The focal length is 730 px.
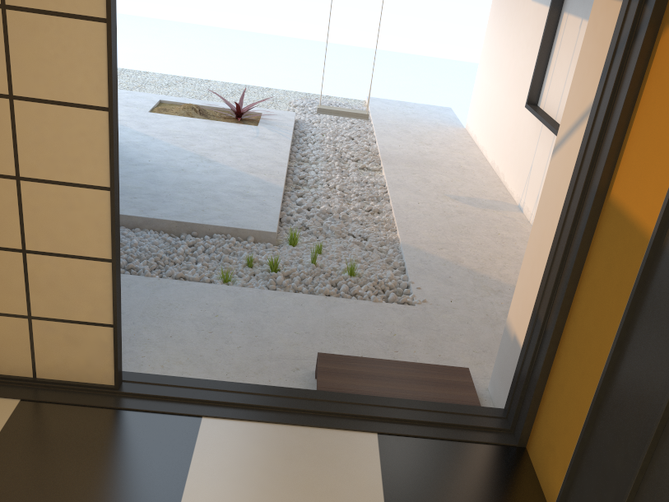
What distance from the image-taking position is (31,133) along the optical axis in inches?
93.2

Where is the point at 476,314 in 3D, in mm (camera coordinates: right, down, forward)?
(795, 358, 4055)

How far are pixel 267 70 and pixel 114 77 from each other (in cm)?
1190

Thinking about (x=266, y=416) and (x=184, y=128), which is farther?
(x=184, y=128)

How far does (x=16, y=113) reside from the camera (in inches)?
92.3

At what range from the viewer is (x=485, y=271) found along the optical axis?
4637 millimetres

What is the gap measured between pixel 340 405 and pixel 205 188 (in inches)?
109

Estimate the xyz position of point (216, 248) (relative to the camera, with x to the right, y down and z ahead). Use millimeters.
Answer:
(-720, -10, 4485)

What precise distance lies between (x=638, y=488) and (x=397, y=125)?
6.47 m

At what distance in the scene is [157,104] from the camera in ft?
24.1

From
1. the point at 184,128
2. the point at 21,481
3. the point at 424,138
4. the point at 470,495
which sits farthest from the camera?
the point at 424,138

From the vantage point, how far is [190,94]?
836 cm

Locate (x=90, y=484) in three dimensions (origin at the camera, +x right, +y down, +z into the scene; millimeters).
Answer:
(-782, 747, 2279)

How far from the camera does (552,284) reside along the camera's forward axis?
259cm

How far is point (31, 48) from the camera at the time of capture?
2270 millimetres

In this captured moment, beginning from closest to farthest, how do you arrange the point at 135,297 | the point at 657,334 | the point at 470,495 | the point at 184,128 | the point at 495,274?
the point at 657,334 < the point at 470,495 < the point at 135,297 < the point at 495,274 < the point at 184,128

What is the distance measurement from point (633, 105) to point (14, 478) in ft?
7.36

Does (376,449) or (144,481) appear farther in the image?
(376,449)

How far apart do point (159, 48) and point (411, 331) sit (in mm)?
12133

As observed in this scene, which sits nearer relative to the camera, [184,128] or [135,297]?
[135,297]

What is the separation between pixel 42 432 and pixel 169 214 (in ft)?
7.76

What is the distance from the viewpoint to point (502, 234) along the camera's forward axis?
533cm

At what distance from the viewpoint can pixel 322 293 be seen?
160 inches
